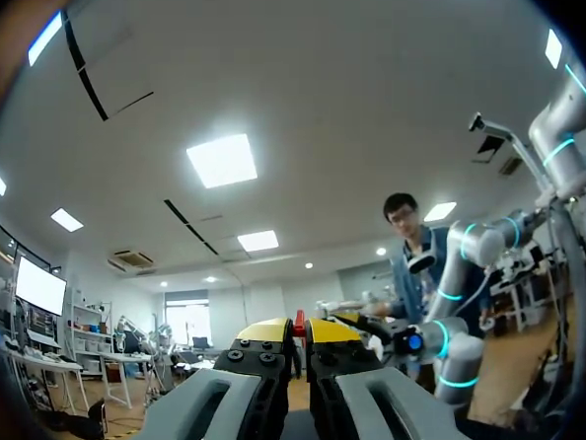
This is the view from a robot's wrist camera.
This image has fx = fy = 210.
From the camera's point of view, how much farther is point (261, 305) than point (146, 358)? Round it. 10 ft
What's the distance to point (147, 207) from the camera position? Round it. 7 ft
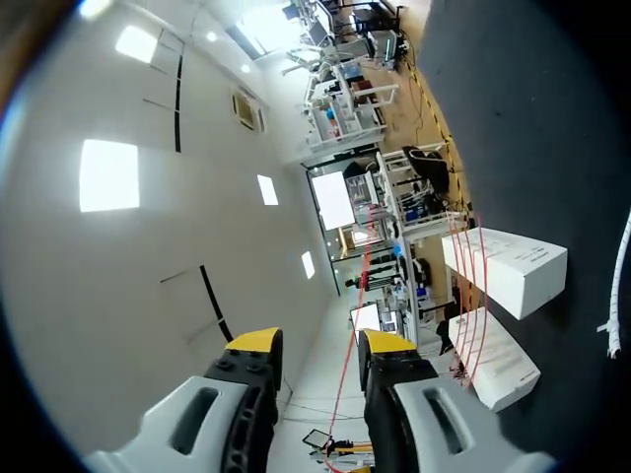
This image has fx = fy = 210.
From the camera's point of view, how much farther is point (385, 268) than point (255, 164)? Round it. 2 ft
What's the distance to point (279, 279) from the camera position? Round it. 11 ft
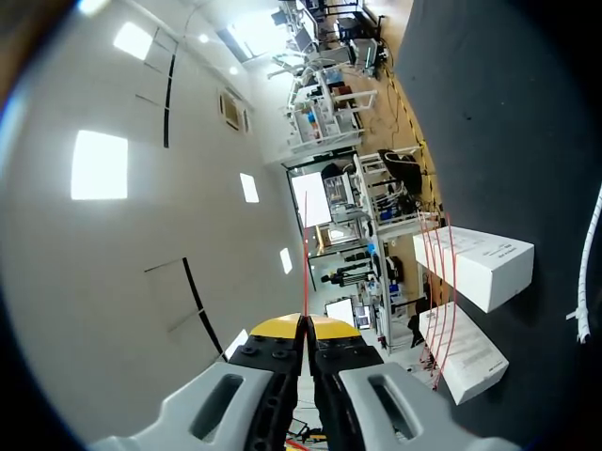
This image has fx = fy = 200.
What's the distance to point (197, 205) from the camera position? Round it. 7 ft
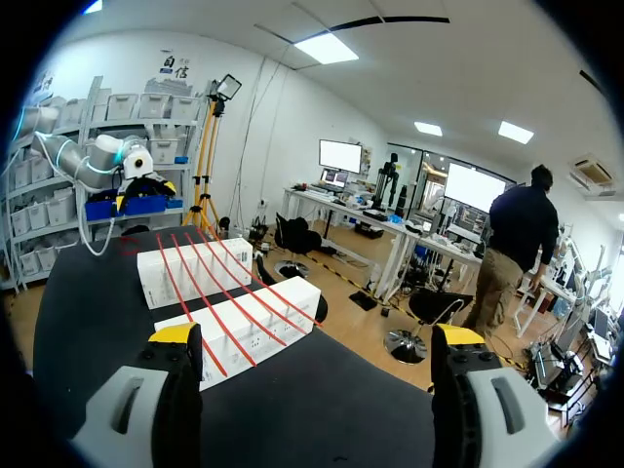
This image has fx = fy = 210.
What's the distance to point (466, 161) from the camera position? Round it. 13 ft
